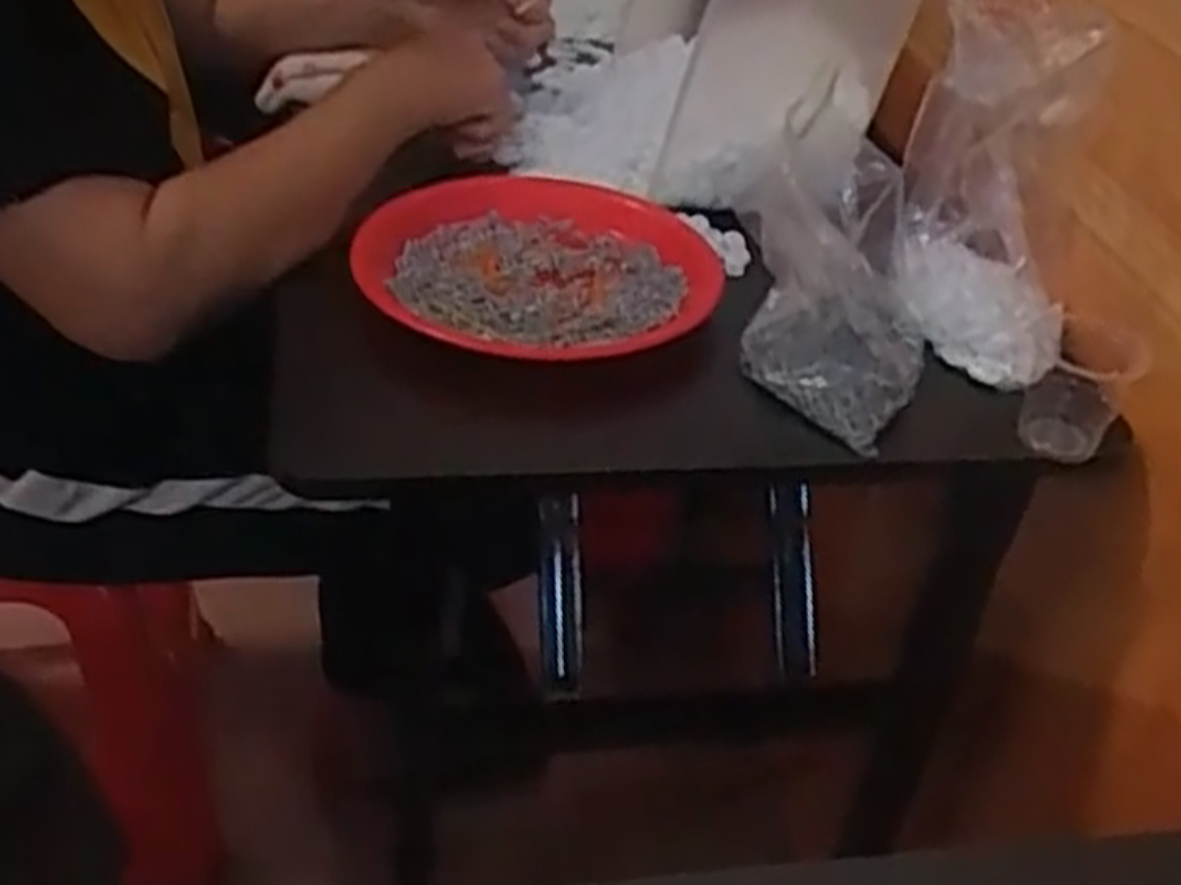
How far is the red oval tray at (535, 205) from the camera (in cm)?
83.7
